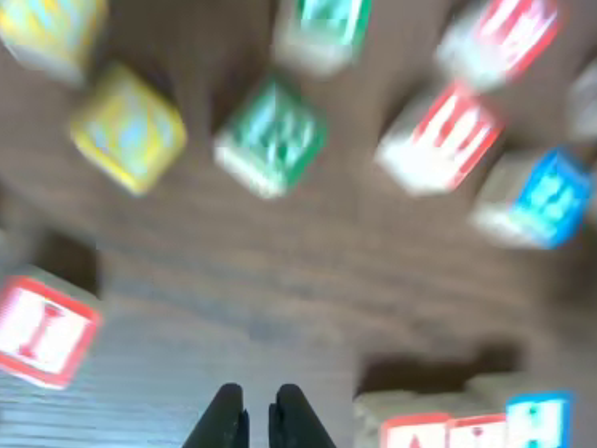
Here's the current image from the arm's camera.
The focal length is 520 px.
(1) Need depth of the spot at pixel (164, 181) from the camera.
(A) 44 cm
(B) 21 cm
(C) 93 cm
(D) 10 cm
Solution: B
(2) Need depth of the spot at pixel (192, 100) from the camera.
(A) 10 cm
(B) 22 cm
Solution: B
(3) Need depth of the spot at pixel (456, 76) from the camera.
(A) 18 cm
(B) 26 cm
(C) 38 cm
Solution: B
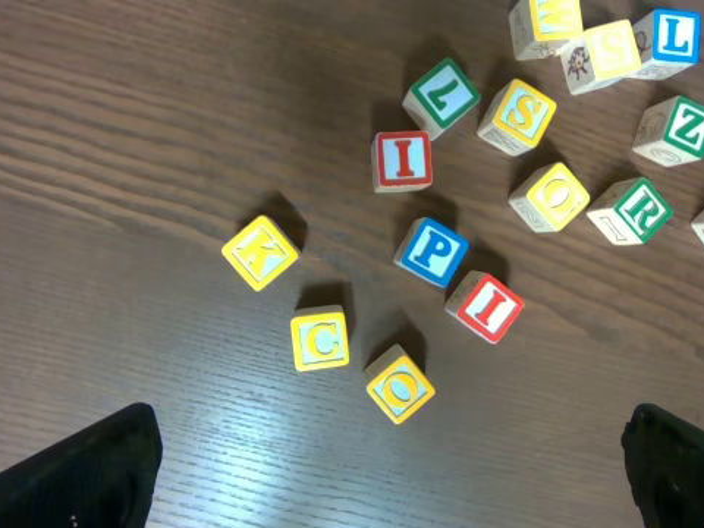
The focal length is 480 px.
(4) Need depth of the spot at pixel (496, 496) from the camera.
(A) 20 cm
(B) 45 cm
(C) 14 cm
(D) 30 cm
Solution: D
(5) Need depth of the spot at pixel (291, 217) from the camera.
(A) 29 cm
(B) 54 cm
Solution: A
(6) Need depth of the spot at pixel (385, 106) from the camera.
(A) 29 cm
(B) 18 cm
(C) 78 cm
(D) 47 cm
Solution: A
